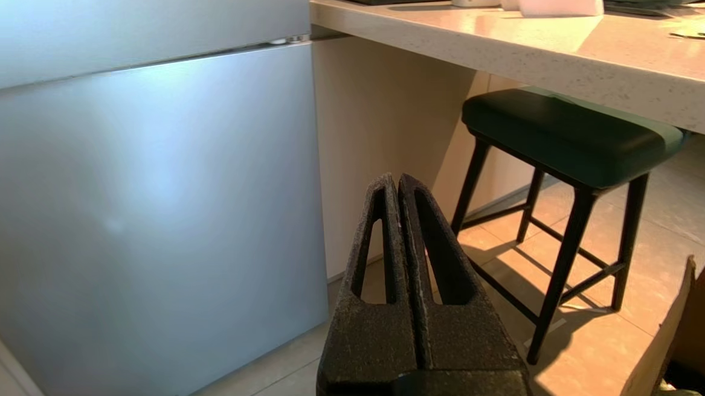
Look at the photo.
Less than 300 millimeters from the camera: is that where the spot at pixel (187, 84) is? no
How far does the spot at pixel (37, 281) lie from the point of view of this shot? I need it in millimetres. 655 millimeters
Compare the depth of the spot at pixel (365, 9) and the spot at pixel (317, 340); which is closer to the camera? the spot at pixel (365, 9)
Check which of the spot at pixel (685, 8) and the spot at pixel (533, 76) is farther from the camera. the spot at pixel (685, 8)
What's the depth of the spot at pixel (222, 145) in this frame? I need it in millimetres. 726 millimeters
